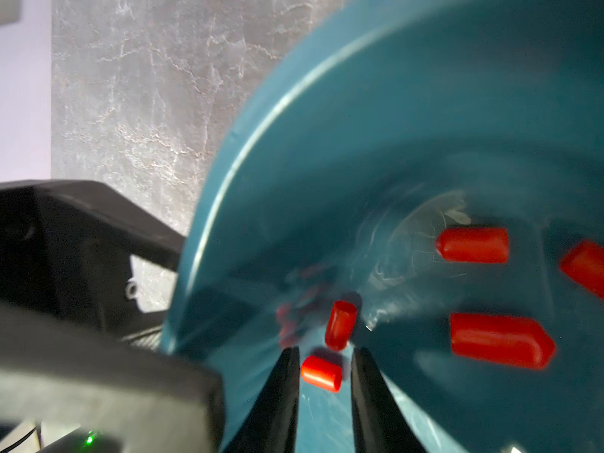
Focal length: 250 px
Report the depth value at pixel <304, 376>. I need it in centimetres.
11.0 centimetres

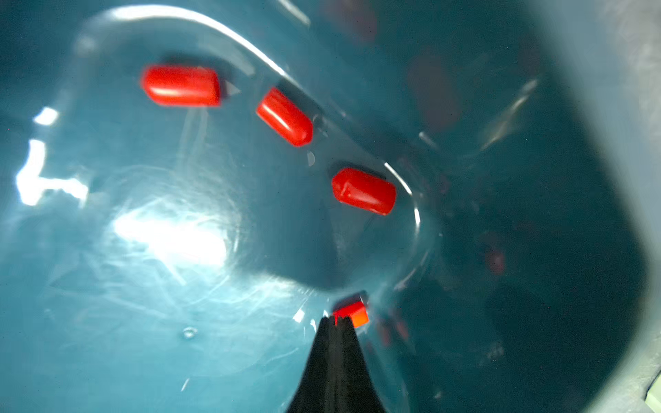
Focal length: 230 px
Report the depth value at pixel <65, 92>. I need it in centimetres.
6.3 centimetres

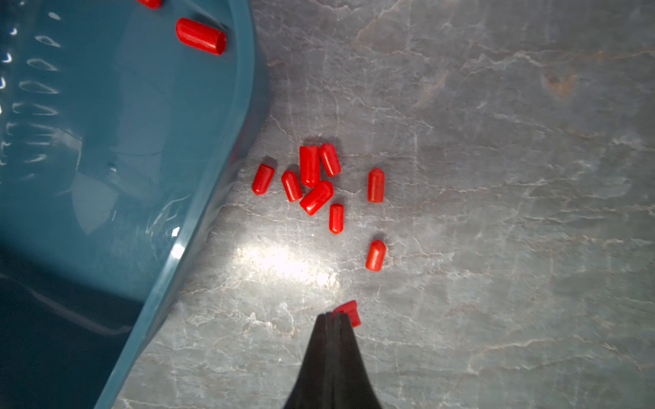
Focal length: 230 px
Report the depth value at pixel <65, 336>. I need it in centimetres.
15.7 centimetres

